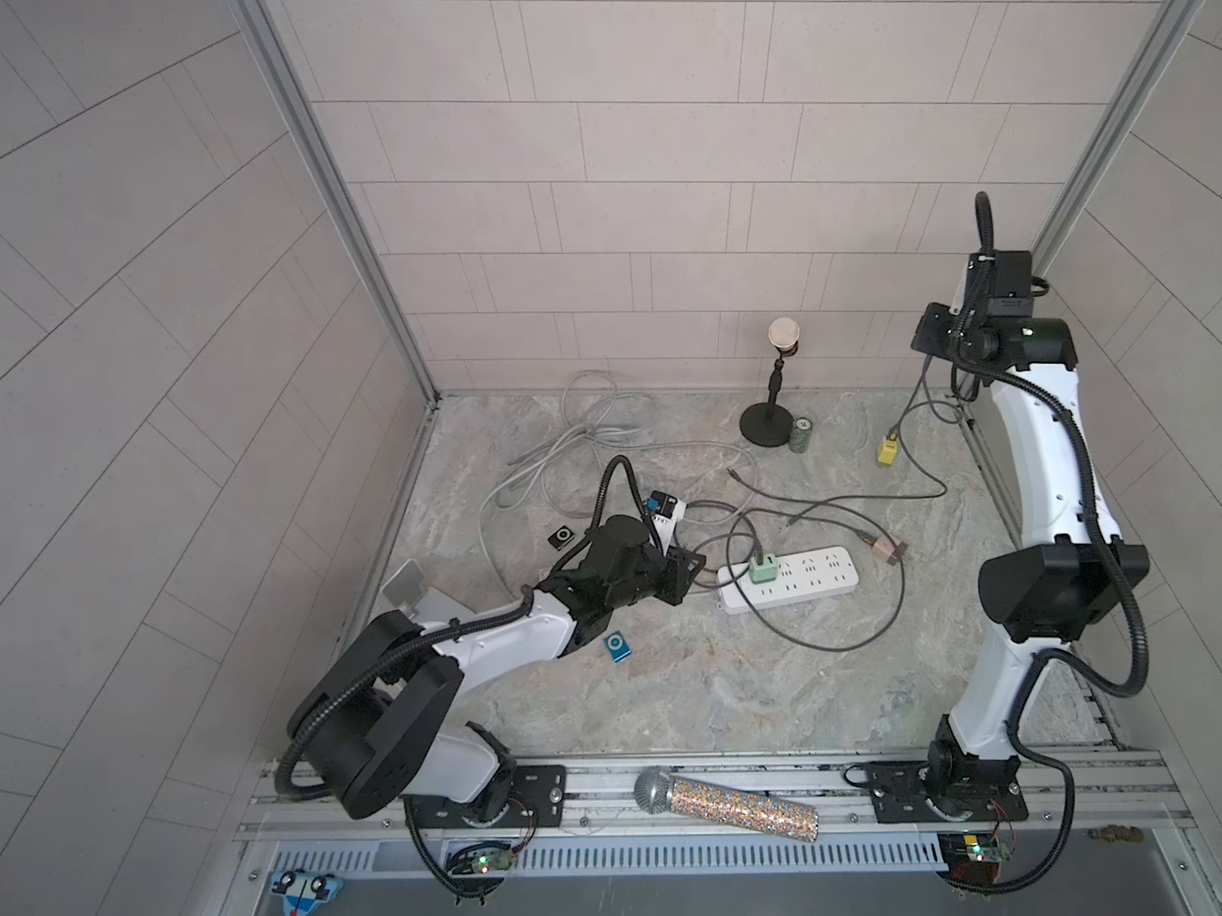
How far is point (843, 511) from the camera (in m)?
1.024
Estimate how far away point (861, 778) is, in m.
0.757
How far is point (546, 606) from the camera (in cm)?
60.4
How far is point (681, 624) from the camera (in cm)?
89.0
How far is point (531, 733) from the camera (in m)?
0.789
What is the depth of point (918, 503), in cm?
103.5
